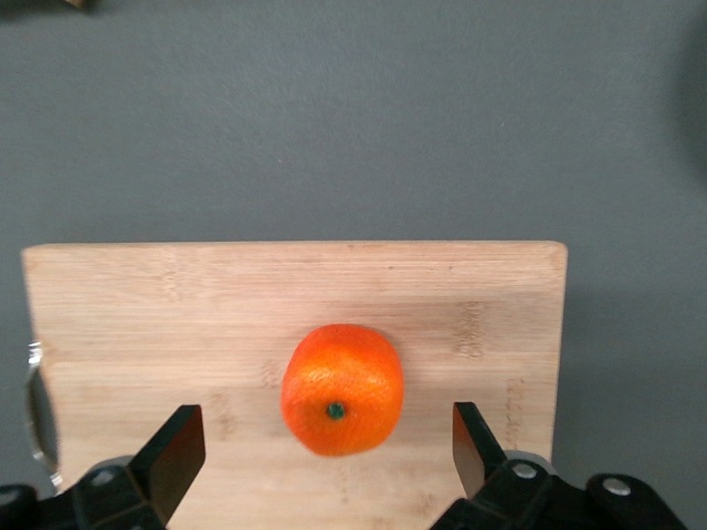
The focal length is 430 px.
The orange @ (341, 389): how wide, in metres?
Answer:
Approximately 0.064 metres.
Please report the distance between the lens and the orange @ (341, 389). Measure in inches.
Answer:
Roughly 8.4 inches from the viewpoint.
